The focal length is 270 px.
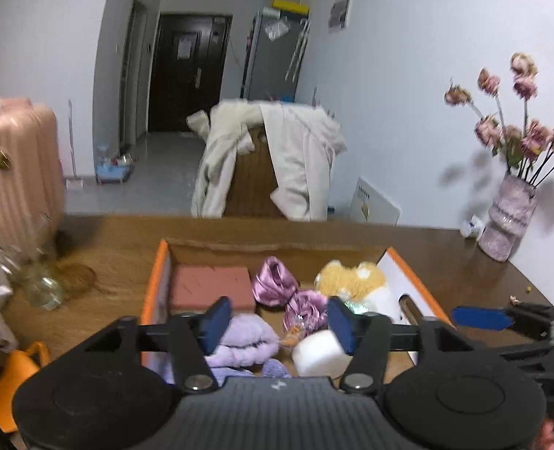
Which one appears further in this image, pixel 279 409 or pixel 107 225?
pixel 107 225

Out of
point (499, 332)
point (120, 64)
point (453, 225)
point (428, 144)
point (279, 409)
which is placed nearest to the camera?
point (279, 409)

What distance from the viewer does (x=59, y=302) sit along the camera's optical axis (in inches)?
10.68

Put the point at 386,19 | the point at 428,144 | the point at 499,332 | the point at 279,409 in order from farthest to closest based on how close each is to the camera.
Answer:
1. the point at 386,19
2. the point at 428,144
3. the point at 499,332
4. the point at 279,409

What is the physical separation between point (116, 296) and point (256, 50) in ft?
9.188

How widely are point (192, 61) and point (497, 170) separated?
14.388 ft

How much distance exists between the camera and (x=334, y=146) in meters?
1.015

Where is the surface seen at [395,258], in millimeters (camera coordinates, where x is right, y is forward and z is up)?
(177, 380, -49)

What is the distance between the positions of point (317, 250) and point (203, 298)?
165 mm

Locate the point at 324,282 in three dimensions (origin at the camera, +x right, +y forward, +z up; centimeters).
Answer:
(6.1, 34.8, -7.5)

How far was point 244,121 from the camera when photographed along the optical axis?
3.121 feet

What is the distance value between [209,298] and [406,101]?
4.130 feet

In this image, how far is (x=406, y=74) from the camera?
1.083 meters

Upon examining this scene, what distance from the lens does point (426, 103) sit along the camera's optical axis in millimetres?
978

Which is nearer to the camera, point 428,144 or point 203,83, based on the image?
point 428,144

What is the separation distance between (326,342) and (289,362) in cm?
6.5

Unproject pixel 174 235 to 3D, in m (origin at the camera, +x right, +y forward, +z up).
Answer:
(-0.181, 0.459, -0.017)

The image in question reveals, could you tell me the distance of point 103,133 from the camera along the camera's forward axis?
2.278 metres

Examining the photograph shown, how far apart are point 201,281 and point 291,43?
113.03 inches

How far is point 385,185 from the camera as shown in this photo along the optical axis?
1.298m

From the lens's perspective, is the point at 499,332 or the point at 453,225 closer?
the point at 499,332

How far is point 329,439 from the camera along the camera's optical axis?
3.9cm

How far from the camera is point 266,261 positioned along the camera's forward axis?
0.330m
